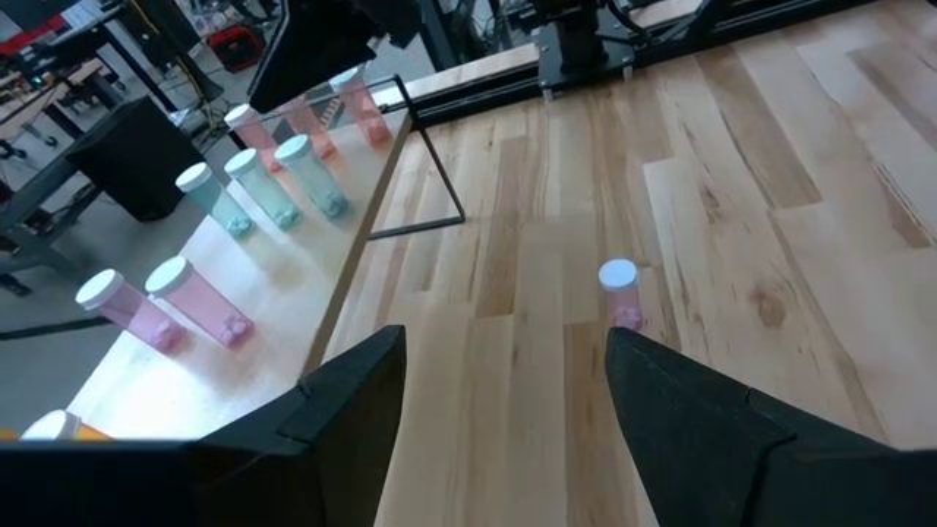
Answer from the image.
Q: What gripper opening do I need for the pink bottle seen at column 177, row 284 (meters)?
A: 0.023 m
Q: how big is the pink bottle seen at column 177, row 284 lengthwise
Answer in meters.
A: 0.066 m
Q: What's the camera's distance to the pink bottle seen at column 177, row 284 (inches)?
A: 10.8 in
